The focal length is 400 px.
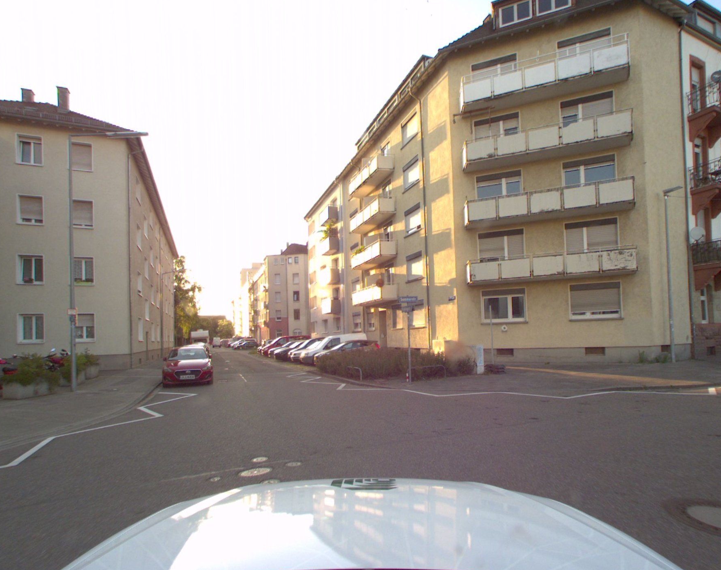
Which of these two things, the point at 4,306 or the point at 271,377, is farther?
the point at 4,306

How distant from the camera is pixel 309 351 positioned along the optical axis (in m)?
23.7

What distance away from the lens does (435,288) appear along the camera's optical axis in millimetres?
21825

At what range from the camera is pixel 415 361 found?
14.1m

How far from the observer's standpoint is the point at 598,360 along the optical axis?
17.4m

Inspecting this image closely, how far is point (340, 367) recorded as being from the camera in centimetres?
1655

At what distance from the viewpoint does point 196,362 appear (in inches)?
568

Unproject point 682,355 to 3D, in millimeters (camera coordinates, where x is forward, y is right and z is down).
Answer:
(17568, 14373, 3168)

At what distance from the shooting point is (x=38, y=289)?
20.9m

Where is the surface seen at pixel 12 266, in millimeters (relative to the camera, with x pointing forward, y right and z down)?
(20650, -18087, -876)

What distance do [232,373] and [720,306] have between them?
2393cm

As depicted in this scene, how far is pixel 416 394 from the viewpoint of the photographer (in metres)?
10.3

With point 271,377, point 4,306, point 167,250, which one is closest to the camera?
point 271,377

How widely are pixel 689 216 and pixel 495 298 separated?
9286 mm

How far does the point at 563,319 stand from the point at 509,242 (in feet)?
14.2

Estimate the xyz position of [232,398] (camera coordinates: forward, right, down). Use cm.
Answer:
(1033, -345, 301)

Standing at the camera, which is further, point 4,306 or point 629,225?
point 4,306

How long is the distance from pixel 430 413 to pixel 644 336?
47.4ft

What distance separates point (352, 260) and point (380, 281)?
554cm

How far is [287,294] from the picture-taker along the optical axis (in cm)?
7585

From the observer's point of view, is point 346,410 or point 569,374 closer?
point 346,410

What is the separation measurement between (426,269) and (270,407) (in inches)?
611

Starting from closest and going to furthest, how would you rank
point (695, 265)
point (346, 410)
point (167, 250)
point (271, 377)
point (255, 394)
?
point (346, 410)
point (255, 394)
point (271, 377)
point (695, 265)
point (167, 250)
